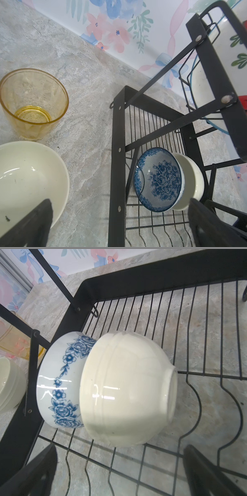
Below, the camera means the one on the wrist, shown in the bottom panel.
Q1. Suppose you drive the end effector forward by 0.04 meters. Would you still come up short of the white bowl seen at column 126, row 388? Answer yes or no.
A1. No.

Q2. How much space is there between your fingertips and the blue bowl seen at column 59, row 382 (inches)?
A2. 3.1 inches.

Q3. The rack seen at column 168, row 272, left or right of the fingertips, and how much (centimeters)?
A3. Right: 8.3 centimeters.

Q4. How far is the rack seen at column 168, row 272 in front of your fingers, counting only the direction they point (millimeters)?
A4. 208 millimeters.

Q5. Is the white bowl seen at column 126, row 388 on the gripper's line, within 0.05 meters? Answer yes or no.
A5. Yes.

